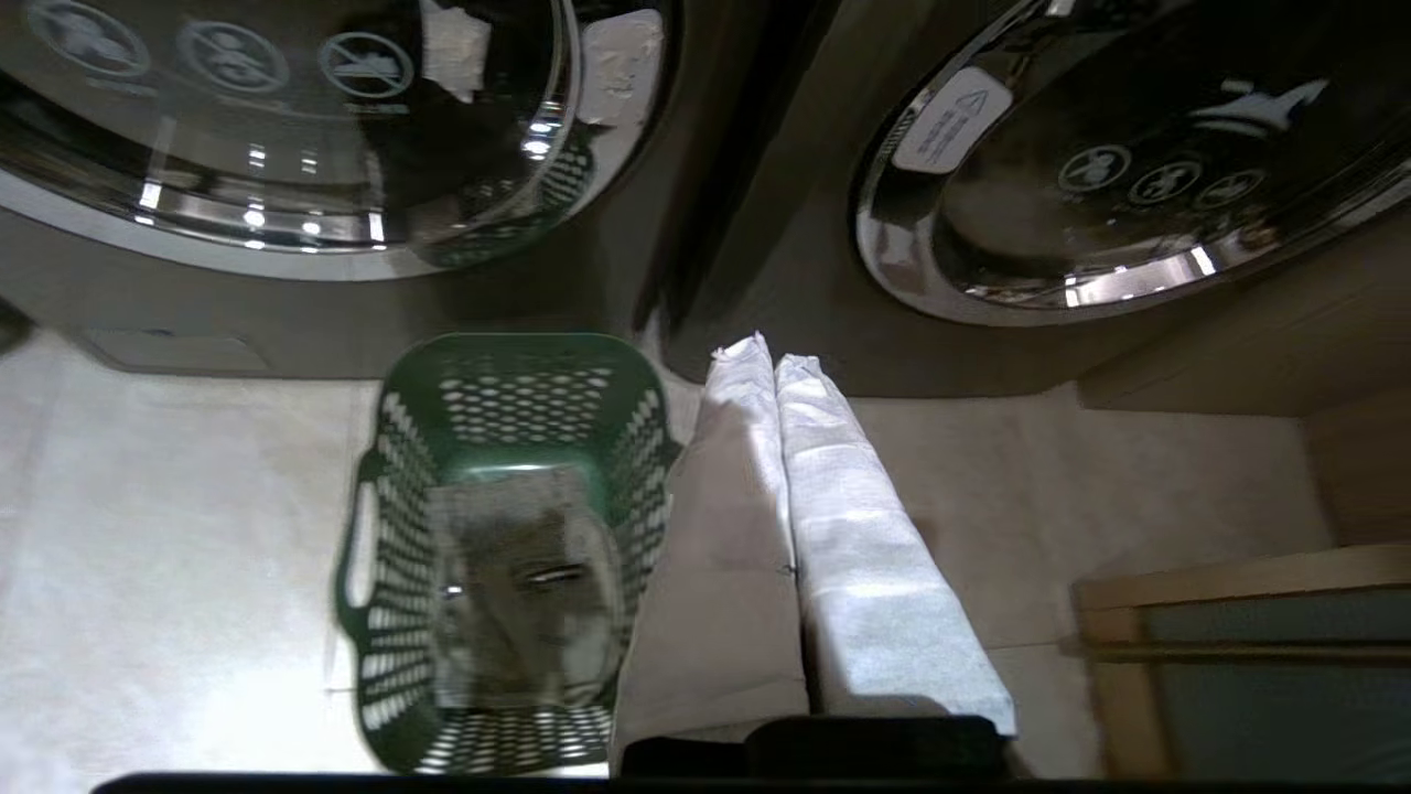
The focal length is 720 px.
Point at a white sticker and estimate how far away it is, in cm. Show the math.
Position in the image: (967, 106)
Edge pixels: (912, 170), (992, 77)
Size in pixels = sqrt((992 - 912)**2 + (170 - 77)**2) = 123 px
Actual size ~ 8.9 cm
Depth = focal length * actual size / size in pixels = 720 * 8.9 / 123 = 52.1 cm
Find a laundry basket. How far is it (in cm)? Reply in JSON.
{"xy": [502, 400], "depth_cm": 81.4}
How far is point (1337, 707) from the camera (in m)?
0.739
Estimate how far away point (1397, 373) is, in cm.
109.6
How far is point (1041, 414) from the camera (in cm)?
118.3
